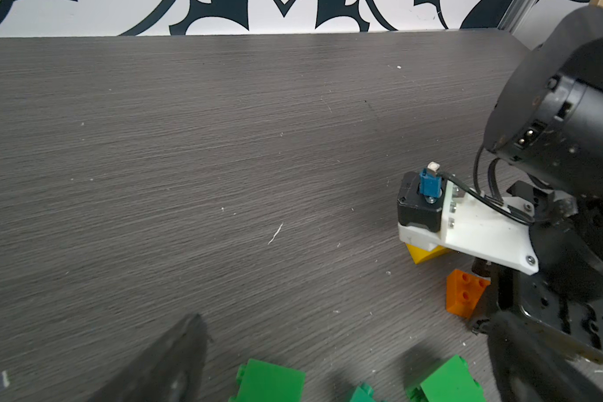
Can you confirm the orange brick @ (x=465, y=286) lies to the right of the end effector?
Answer:
yes
The green cube @ (x=447, y=398) sideways from the fingers: how far?
Answer:
Roughly 2.9 in right for the green cube @ (x=447, y=398).
Teleop check — nudging the hand 3.2 in forward, would it still be short of the orange brick @ (x=465, y=286)?
Answer:
yes
